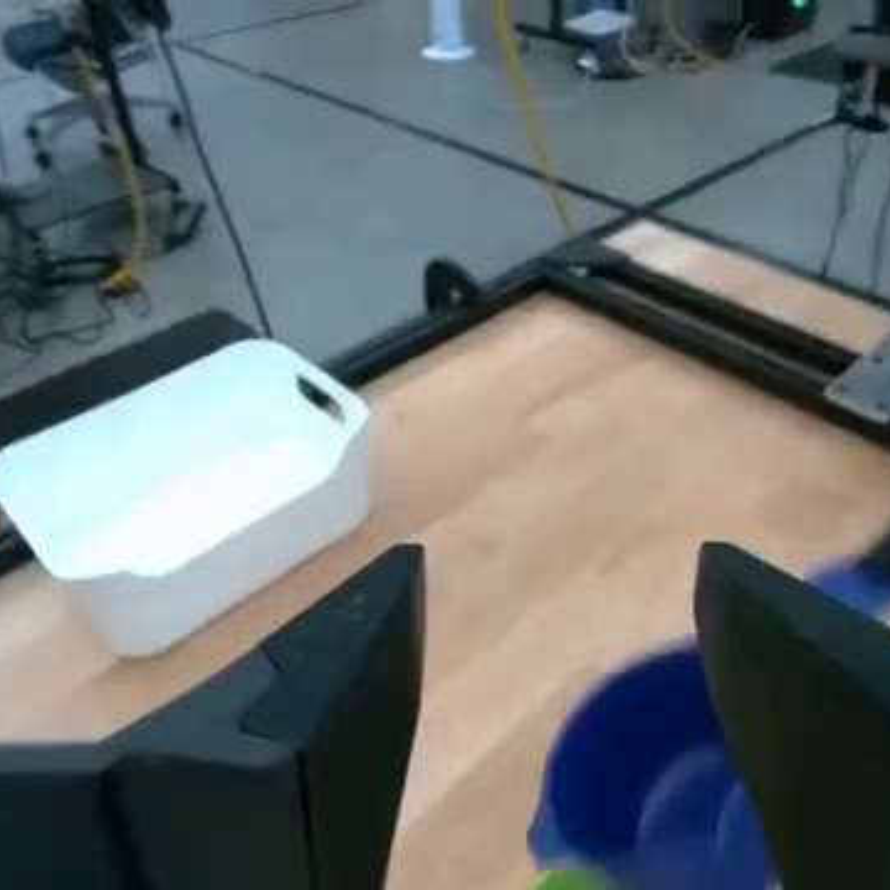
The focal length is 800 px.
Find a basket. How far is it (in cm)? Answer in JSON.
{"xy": [191, 495], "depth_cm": 53.5}
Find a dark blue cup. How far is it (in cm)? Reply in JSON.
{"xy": [648, 767], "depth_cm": 26.1}
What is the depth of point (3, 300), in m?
2.420
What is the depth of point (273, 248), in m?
2.698
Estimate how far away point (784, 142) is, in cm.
329.4
